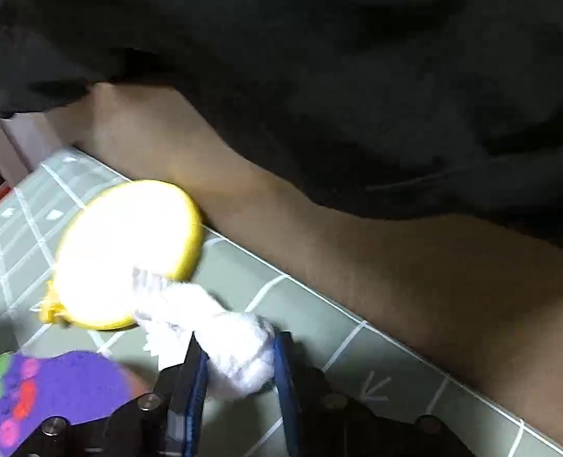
**How far is the spot at x=81, y=416 from where the picture was taken (cm)? Round it.**
9 centimetres

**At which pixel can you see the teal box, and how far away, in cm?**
can't see any teal box

**Locate a crumpled white tissue with one point.**
x=237, y=347

**the depth at the spot at x=26, y=148 (cm)? Round it.**
53 centimetres

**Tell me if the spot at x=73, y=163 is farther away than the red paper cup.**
not in frame

